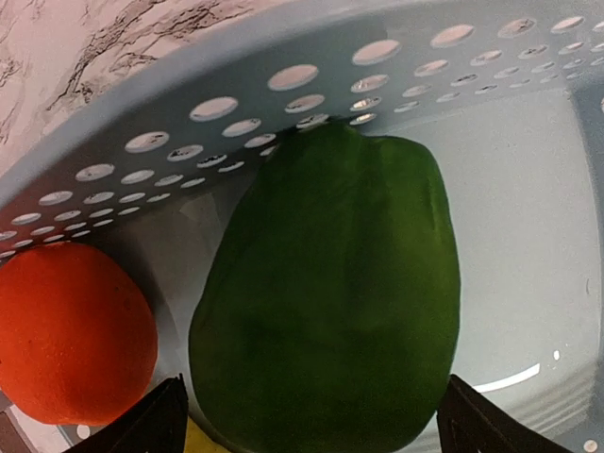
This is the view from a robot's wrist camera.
Query: I need to line up with the orange. How far sideways?
Result: Left 7.2 centimeters.
Query: With respect to the TCP, which is closer, the basket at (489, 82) or the green melon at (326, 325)?
Result: The green melon.
Query: Find the distance between the orange and the camera.
Result: 7.8 centimeters.
Query: Which vertical way does the arm shift, in its camera's picture, to aim straight at the orange?
Result: Up.
